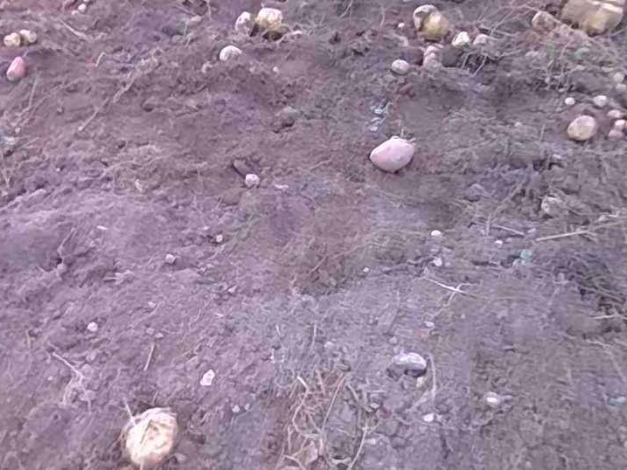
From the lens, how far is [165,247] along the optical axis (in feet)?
2.242

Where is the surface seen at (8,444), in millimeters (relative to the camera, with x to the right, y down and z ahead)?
(-294, 201, 478)

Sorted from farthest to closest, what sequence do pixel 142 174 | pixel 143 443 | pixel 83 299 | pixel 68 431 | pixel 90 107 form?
pixel 90 107 → pixel 142 174 → pixel 83 299 → pixel 68 431 → pixel 143 443

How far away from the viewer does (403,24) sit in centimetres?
132.3

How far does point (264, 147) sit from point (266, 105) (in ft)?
0.626

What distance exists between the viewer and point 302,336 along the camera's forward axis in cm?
54.9

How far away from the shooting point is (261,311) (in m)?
0.588

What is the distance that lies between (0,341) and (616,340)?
668 millimetres

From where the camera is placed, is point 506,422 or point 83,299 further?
point 83,299

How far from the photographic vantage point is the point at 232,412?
0.487 m

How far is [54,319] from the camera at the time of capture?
0.567 metres

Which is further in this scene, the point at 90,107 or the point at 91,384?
the point at 90,107

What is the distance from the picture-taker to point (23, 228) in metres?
0.678

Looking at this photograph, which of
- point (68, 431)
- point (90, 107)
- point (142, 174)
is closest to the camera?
point (68, 431)

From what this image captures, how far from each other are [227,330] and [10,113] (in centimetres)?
77.5

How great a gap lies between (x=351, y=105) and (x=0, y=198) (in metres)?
0.702

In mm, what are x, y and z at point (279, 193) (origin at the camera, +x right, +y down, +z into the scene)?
(-56, -68, 827)

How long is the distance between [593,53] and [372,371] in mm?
1043

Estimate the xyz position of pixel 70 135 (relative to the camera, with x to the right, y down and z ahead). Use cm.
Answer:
(-47.0, -19.2, 96.3)

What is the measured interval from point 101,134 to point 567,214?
825 mm

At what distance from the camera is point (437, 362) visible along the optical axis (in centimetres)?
51.2

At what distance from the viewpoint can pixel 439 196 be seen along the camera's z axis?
843 millimetres
